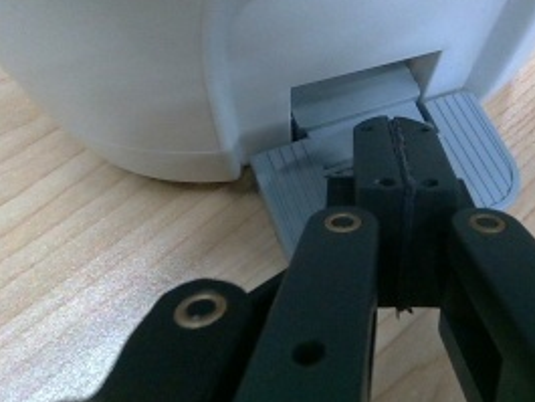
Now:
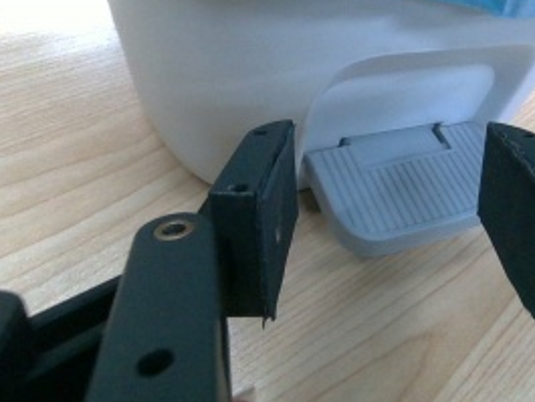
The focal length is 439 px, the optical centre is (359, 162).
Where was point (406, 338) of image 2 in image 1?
[409, 367]
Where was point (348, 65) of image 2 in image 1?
out of view
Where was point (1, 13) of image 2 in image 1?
out of view
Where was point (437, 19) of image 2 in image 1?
out of view
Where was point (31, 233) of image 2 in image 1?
out of view
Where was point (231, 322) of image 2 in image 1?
hidden
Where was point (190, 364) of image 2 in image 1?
on the gripper
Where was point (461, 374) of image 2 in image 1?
out of view
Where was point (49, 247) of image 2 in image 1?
out of view
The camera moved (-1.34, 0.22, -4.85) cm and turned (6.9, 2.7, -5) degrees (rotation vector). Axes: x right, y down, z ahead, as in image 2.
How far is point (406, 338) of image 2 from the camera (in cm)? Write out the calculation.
Match in image 1: (409, 367)
Lens distortion: small
Corrected for the turn = (409, 367) rotated by (-6.9, -2.7, 5) degrees = (369, 438)
Parallax in y = 438 − 338 = 100 px
Pixels from centre = 438 − 162 = 276 px
Depth = (focal length × move down − pixels from centre × move ahead) ÷ parallax = (439 × 0.22 − 276 × (-4.85)) ÷ 100 = (96.58 − (-1338.6)) ÷ 100 = 1435.18 ÷ 100 = 14.4 cm
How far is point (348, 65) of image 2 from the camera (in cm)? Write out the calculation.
Match in image 1: out of view, so can't triangulate
Depth by eye ≈ 11.0 cm
